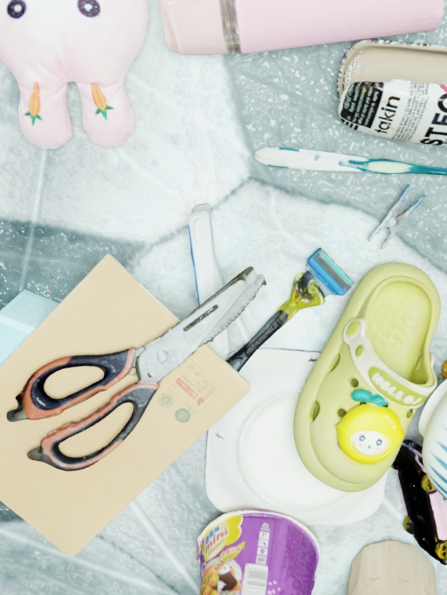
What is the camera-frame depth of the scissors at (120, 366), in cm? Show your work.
Edge pixels: (9, 412), (265, 283)
Actual size parallel to the image plane ≈ 20.9 cm
Apparent size = √((265 - 9)² + (412 - 283)²) = 287 px
Focal length ≈ 820 px
Depth = focal length × actual size / apparent size = 820 × 20.9 / 287 = 59.7 cm
